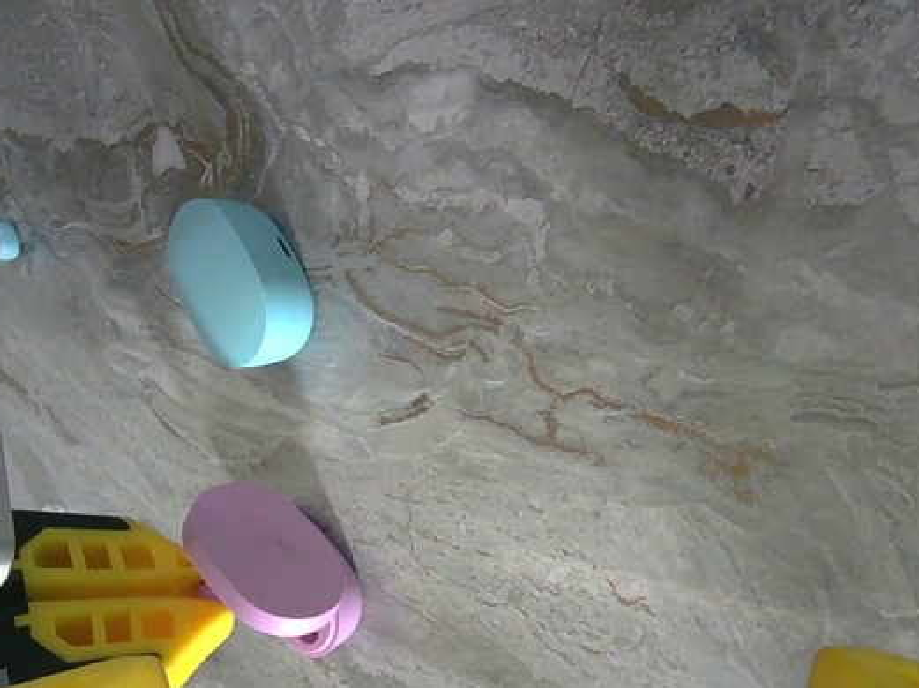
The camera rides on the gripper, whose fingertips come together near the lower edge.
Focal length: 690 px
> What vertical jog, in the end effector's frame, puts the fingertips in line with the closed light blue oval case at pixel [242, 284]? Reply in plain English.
Offset is 19 millimeters up.
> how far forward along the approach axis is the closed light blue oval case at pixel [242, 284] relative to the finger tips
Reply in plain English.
147 millimeters from the fingertips.
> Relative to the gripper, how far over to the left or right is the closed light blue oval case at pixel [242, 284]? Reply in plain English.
Looks like 76 millimeters to the left.
